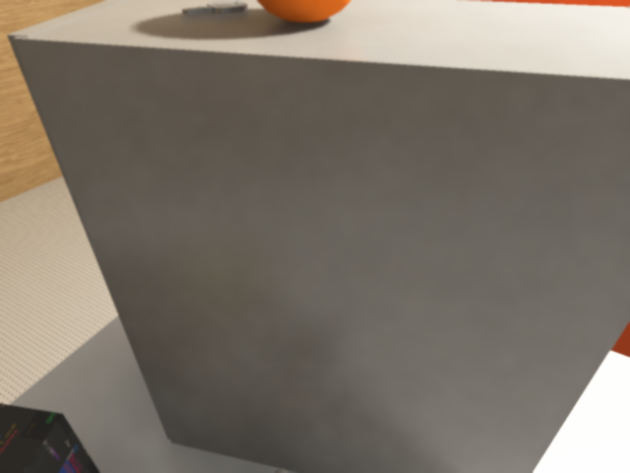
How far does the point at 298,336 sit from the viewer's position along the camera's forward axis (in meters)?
0.355

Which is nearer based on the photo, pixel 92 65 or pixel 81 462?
pixel 92 65

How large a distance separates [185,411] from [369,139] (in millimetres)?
368

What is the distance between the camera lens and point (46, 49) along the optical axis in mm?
251

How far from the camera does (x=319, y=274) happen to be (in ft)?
1.014

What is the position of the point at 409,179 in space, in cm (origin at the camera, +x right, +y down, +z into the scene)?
(5.2, -3.1, 25.0)

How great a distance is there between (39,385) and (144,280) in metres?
0.360

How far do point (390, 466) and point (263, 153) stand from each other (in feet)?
1.142

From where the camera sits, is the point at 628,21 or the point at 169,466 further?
the point at 169,466

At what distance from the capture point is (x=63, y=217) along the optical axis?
223.7 centimetres

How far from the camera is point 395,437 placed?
412 millimetres

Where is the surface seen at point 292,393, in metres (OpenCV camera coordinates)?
(-0.020, 0.141, 0.406)

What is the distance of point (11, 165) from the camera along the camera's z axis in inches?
91.19

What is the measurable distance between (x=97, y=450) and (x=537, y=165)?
545 millimetres

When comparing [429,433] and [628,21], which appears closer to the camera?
[628,21]

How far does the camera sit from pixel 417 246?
27.6 cm

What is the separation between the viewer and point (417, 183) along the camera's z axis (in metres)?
0.250

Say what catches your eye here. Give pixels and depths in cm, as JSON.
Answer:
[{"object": "key", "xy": [220, 7], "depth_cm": 29.6}]
